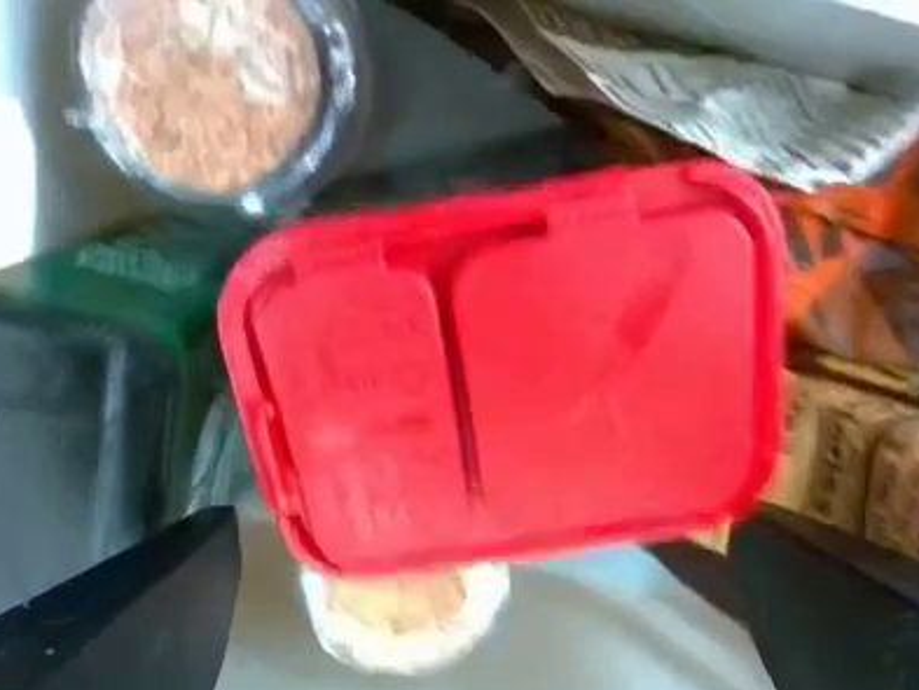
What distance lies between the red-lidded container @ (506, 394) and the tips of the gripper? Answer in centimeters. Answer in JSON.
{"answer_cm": 2.9}

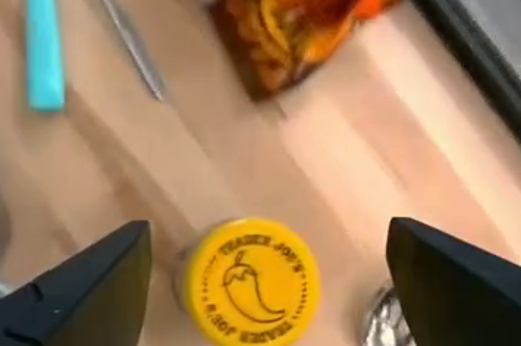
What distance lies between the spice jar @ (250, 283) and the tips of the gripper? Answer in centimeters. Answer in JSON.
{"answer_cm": 6.2}

